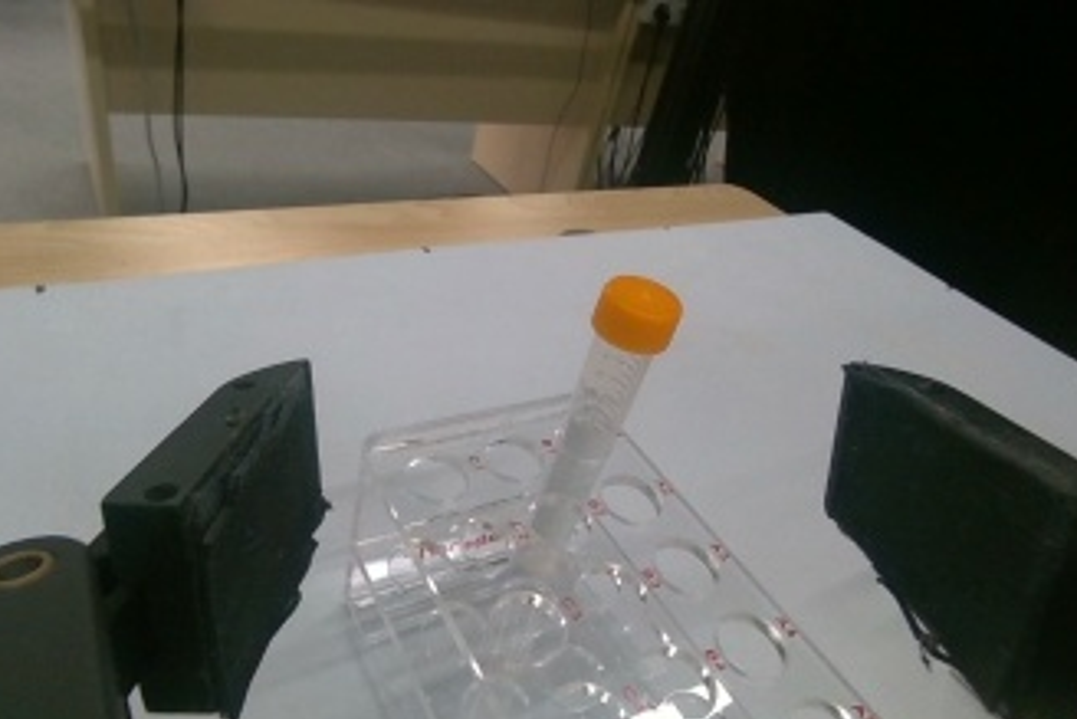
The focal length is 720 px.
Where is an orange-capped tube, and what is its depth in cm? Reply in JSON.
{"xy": [635, 320], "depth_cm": 17.4}
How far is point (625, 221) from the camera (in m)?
0.575
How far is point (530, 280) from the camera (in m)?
0.426
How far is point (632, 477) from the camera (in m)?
0.203
